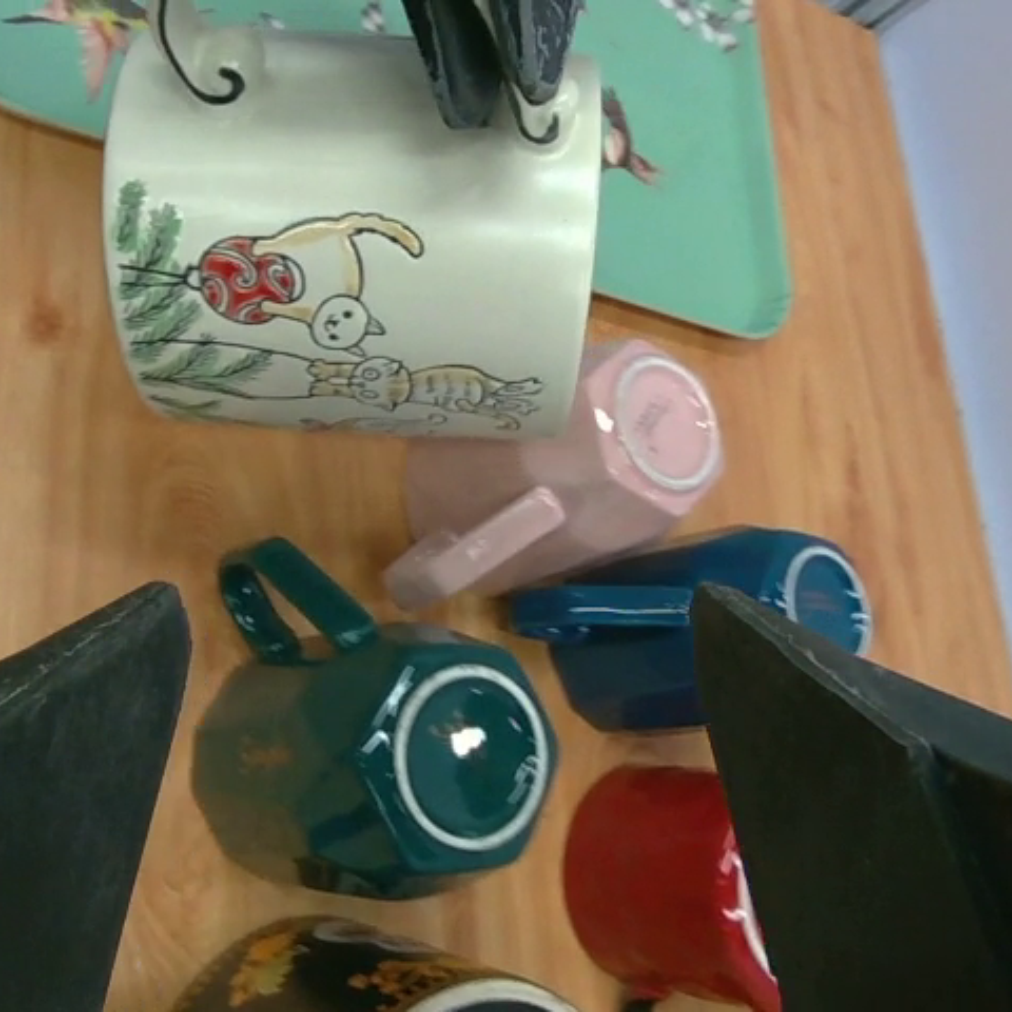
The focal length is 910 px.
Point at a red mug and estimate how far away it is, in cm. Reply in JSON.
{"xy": [665, 926], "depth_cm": 32.7}
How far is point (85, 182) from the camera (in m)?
0.335
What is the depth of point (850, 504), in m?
0.538
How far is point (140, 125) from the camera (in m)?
0.190
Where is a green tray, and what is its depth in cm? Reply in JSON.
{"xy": [690, 262], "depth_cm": 50.7}
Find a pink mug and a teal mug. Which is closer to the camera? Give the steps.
Pink mug: pixel (528, 511), depth ≈ 30.6 cm
Teal mug: pixel (374, 768), depth ≈ 22.3 cm
Comparison: 22.3 < 30.6
Answer: teal mug
